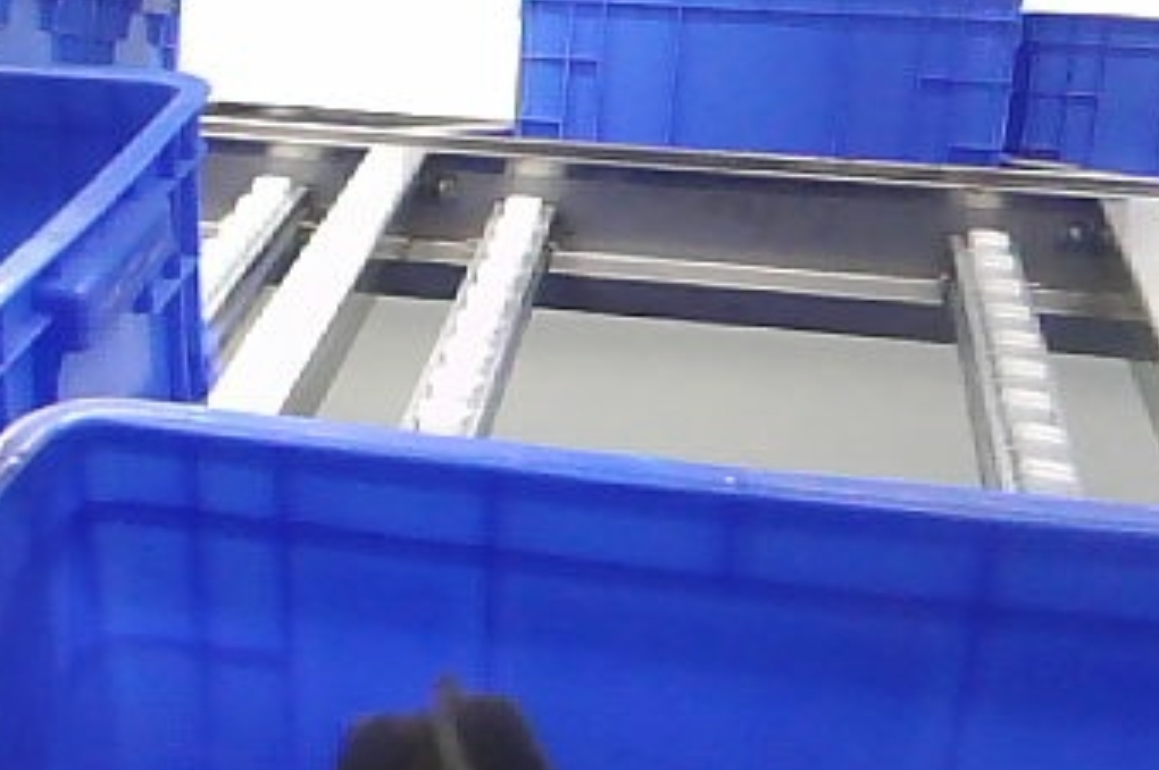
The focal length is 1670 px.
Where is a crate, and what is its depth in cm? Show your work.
Location: (690, 59)
Edges: (524, 54), (1011, 75)
Size in pixels = √((1011 - 524)² + (75 - 54)²) = 487 px
Physical size ≈ 41.2 cm
Depth = focal length × physical size / size in pixels = 1670 × 41.2 / 487 = 141.3 cm
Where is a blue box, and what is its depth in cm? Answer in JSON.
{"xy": [1119, 93], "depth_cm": 169.3}
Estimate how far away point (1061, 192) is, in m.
1.087
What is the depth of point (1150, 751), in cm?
48.2
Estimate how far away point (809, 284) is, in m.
1.126
